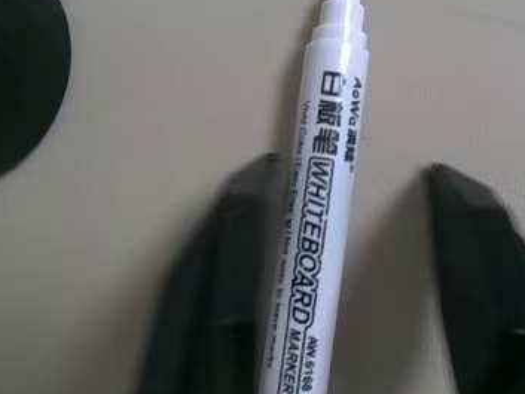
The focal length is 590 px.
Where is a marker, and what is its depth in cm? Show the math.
Position in the image: (324, 192)
Opposite edges: (288, 186), (352, 194)
Size in pixels = √((352 - 288)² + (194 - 186)²) = 64 px
Real size ≈ 1.3 cm
Distance = focal length × real size / size in pixels = 590 × 1.3 / 64 = 12.0 cm
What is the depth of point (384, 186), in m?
0.129
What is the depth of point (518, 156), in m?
0.126
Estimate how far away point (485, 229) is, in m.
0.094
